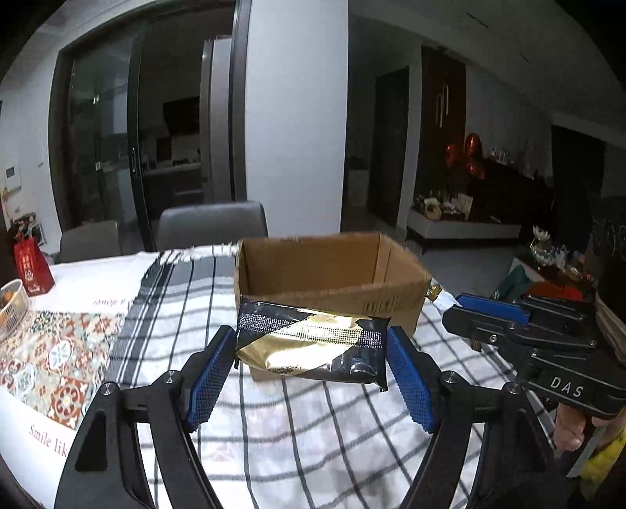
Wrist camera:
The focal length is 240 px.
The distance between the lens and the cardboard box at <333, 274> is forty-one centimetres.
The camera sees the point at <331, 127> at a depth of one hundred twenty-four centimetres.
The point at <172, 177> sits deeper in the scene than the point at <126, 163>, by one hundred sixty-seven centimetres.
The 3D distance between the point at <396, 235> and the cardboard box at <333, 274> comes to two hundred fifty-two centimetres.
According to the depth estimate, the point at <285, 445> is twenty-two centimetres from the camera.
